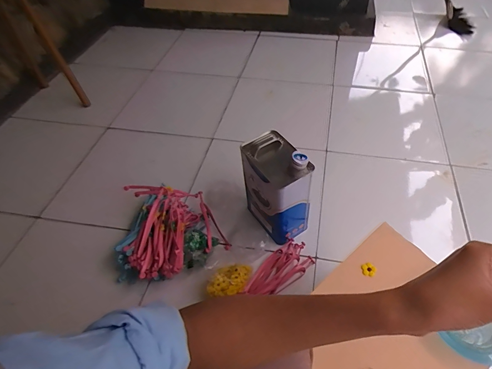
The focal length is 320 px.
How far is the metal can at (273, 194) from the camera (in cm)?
78.8
